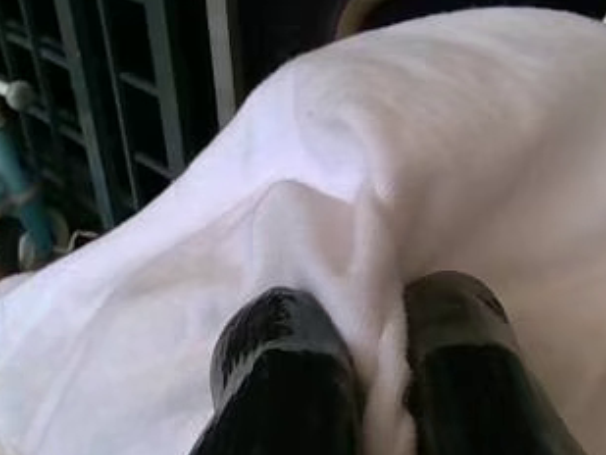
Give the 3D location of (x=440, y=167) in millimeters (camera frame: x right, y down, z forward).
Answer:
(17, -7, 97)

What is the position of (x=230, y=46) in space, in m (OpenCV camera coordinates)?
(-0.107, -0.266, 1.192)

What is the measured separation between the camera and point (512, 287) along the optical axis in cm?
10.3

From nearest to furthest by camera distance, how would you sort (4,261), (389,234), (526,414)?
(526,414), (389,234), (4,261)

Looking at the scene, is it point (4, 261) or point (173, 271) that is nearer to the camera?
point (173, 271)

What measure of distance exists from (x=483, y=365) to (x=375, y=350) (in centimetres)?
1.1

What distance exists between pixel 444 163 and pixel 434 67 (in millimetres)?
21

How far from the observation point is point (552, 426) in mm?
66

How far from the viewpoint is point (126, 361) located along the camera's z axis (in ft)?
0.39

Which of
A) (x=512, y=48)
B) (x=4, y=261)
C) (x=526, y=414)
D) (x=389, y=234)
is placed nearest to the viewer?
(x=526, y=414)

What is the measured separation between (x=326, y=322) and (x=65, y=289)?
0.08m

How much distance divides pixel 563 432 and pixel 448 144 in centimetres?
4.3

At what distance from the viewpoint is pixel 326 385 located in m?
0.07

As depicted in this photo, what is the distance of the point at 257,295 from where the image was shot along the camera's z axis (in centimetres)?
8.9

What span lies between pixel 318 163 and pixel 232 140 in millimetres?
28

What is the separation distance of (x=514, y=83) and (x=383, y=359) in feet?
0.17

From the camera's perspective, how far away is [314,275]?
0.276 feet

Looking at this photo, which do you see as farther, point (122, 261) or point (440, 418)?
point (122, 261)

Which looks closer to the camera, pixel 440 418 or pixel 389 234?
pixel 440 418

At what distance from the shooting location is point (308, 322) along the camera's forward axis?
77 mm

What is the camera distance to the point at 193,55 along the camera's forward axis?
1.15 meters

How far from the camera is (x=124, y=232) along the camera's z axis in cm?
14.1

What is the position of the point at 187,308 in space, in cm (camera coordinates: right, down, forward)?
(-1.7, 1.2, 11.7)
